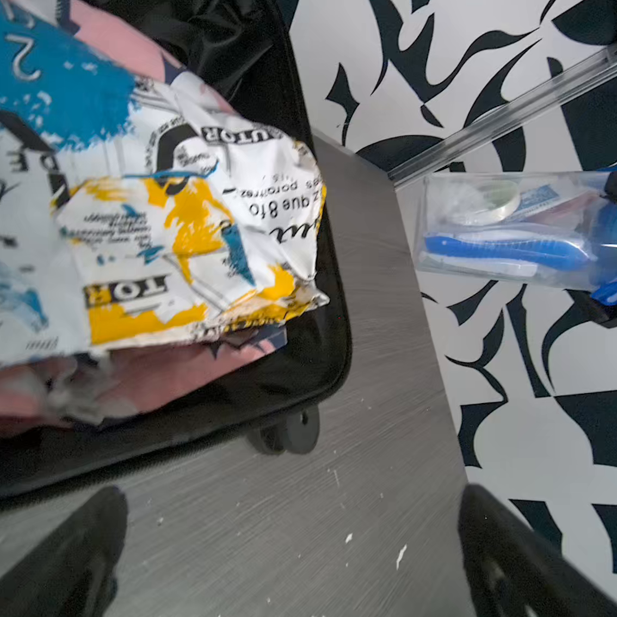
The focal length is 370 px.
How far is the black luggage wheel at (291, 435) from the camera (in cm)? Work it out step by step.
Physical span: about 5.9 cm
Opposite edges: (256, 448), (319, 426)
Span in pixels = sqrt((319 - 256)^2 + (448 - 426)^2) = 67 px
Distance = focal length * physical span / span in pixels = 370 * 5.9 / 67 = 32.6 cm
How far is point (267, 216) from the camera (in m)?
0.279
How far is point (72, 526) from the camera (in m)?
0.076
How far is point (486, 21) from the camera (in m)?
0.493
